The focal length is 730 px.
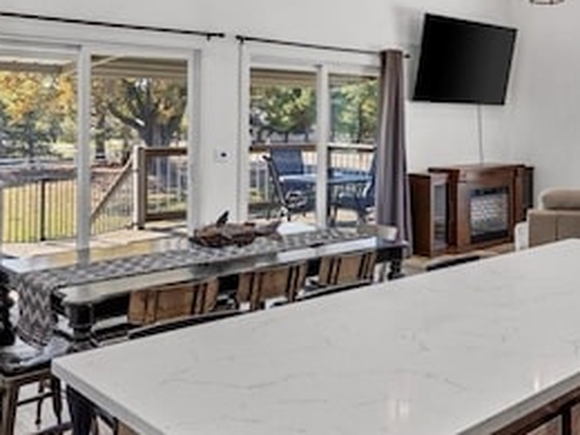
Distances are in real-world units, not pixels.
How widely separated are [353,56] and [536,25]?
2834 mm

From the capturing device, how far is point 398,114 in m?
7.18

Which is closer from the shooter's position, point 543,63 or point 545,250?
point 545,250

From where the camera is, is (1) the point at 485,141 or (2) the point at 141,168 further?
(1) the point at 485,141

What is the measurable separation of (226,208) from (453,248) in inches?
106

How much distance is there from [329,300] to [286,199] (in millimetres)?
4725

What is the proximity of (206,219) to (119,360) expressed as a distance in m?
4.47

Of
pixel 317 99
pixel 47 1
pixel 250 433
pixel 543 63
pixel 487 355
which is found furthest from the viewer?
pixel 543 63

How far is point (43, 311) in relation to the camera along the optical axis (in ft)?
11.0

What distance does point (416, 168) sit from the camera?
7.72 meters

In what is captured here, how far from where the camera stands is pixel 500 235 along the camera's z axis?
8192mm

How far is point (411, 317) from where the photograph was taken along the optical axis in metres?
1.93

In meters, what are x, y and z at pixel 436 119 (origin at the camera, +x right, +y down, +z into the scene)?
(1.63, -1.09, 7.87)

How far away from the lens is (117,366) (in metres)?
1.67

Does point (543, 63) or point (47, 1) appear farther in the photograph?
point (543, 63)

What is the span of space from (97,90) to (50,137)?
0.48 m

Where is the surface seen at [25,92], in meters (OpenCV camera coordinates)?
(-1.79, -0.88, 5.26)

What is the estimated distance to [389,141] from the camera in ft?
23.5

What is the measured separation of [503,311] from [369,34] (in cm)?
550

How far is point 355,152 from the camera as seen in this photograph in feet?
23.8

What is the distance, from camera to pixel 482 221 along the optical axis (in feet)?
26.1

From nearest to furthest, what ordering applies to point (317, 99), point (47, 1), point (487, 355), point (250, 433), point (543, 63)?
point (250, 433) < point (487, 355) < point (47, 1) < point (317, 99) < point (543, 63)

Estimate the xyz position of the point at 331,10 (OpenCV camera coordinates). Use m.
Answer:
(0.40, -1.96, 6.70)
